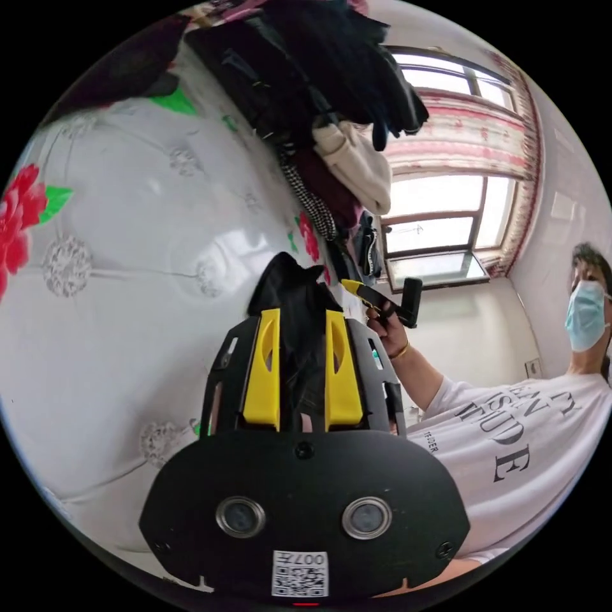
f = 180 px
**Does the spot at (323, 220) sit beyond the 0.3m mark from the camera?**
yes

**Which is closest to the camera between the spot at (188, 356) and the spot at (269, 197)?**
the spot at (188, 356)

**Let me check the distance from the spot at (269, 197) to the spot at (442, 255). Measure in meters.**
~2.67m

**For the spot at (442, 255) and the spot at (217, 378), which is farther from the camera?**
the spot at (442, 255)

